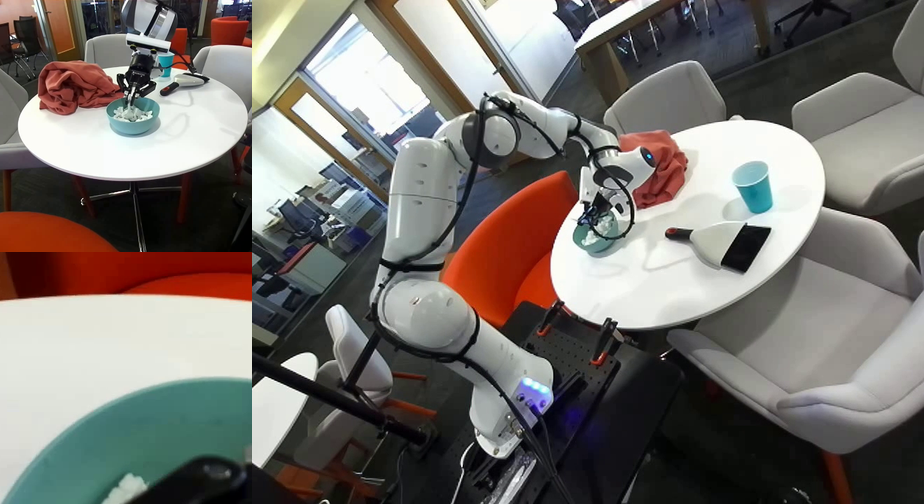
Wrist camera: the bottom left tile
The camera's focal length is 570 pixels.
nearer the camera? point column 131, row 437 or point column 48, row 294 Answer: Point column 131, row 437.
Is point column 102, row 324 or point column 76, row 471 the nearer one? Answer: Point column 76, row 471.
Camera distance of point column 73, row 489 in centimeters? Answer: 22.2 centimeters.
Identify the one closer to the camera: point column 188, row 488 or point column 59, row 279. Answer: Point column 188, row 488.
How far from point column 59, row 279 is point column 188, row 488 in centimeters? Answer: 68.7 centimeters.
